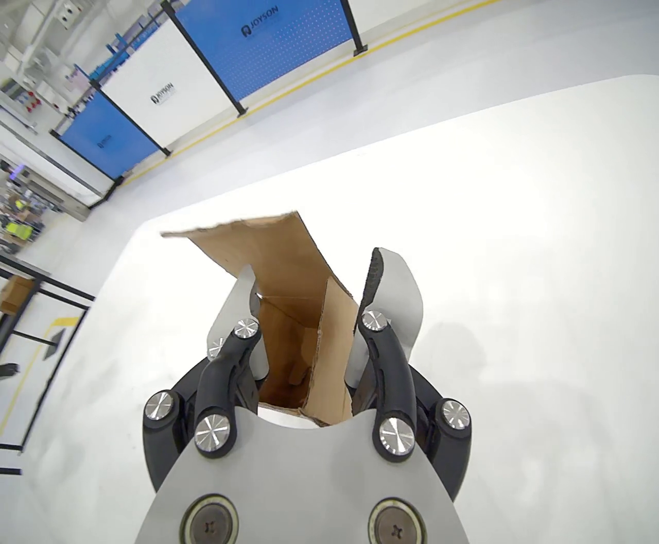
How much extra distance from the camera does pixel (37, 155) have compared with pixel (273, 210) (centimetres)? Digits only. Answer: 246.8
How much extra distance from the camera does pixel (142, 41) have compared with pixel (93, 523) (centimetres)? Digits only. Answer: 197.9
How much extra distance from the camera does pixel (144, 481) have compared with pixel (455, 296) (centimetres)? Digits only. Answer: 6.0
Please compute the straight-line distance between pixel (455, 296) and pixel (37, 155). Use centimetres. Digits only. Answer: 455.3
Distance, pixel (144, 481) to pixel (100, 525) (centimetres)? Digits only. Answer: 8.8
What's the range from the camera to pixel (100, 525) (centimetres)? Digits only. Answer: 26.8
